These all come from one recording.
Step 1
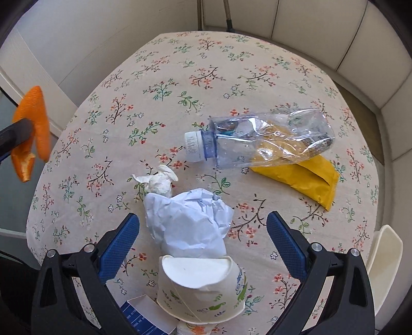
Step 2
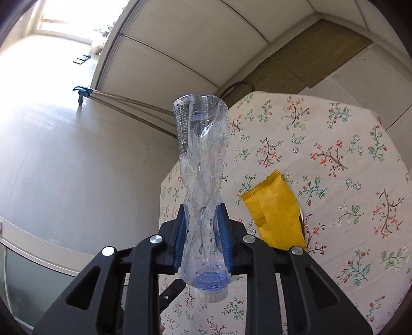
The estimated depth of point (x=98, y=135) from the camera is 65 cm.
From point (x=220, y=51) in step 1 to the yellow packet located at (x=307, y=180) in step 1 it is 27 cm.
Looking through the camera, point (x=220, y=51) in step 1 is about 24 cm away.
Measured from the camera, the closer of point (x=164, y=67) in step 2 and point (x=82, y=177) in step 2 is point (x=82, y=177) in step 2.
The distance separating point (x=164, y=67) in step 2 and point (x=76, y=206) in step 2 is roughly 77 cm.
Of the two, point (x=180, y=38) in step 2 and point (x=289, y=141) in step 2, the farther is point (x=180, y=38) in step 2.
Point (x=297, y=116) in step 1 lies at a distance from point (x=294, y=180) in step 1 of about 8 cm.
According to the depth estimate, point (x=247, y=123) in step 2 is 30 cm from the camera.
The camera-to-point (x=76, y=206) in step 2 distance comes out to 45 cm.
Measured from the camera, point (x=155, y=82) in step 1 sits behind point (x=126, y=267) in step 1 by 8 cm.
